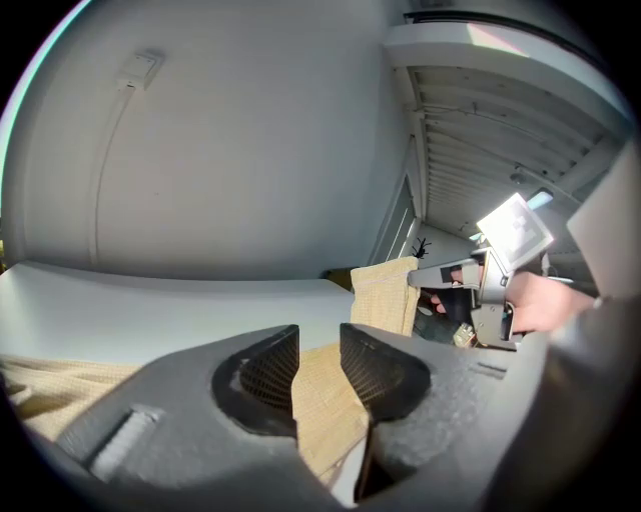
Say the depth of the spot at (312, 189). The depth is 0.676 m.
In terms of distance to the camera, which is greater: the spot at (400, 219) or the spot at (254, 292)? The spot at (400, 219) is further away.
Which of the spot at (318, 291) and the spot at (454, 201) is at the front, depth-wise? the spot at (318, 291)
